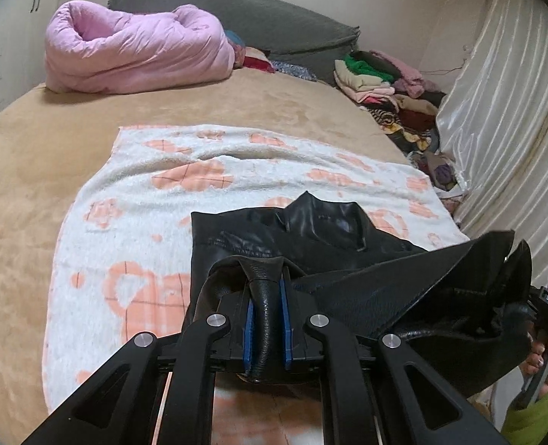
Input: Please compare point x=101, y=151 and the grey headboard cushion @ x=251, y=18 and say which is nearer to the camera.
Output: point x=101, y=151
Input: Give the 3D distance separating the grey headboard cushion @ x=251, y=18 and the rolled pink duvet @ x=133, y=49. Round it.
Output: 1.3 m
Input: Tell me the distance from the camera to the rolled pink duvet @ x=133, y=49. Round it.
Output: 0.5 m
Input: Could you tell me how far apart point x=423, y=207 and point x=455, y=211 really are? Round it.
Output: 1.2 m
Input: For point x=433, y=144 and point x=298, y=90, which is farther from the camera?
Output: point x=433, y=144
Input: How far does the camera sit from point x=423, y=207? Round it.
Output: 0.6 m
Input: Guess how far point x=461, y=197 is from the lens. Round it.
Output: 1.3 m
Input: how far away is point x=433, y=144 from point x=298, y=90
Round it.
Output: 1.3 m
